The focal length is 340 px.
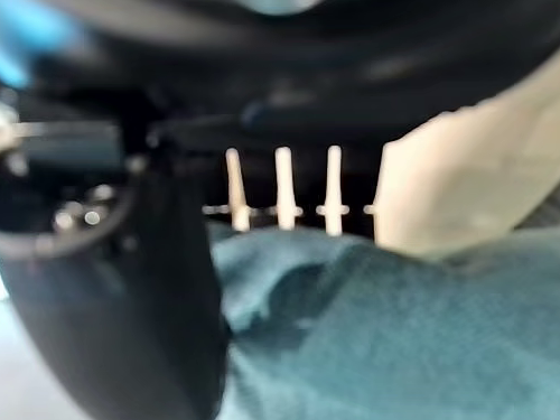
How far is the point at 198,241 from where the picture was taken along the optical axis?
0.289 ft

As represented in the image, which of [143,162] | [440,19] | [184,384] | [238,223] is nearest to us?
[440,19]

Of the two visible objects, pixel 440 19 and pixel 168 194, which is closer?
pixel 440 19

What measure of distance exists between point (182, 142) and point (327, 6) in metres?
0.042

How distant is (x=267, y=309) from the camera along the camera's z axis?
0.108 metres

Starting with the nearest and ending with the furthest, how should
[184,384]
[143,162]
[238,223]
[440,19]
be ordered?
[440,19], [143,162], [184,384], [238,223]

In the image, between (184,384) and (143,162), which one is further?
(184,384)

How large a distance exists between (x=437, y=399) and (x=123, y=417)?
89 mm

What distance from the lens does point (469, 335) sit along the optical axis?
3.79 inches

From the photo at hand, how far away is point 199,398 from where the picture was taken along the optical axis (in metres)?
0.100

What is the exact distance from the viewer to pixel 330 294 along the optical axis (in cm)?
10.7

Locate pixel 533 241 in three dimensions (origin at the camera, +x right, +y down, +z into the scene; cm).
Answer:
(8.5, 1.0, 10.9)

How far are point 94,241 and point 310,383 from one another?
0.072 m

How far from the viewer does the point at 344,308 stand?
104 mm

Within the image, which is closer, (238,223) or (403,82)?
(403,82)

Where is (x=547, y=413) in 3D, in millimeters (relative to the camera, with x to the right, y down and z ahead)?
(73, 55, 87)

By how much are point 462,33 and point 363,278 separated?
7.4 centimetres

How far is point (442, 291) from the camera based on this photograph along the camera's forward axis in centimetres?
10.3

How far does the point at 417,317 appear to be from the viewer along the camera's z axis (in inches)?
3.95

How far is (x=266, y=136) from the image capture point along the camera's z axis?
0.075 metres

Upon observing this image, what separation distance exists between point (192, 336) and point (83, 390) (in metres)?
0.031

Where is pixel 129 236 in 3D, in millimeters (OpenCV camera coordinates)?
(-31, 6, 73)
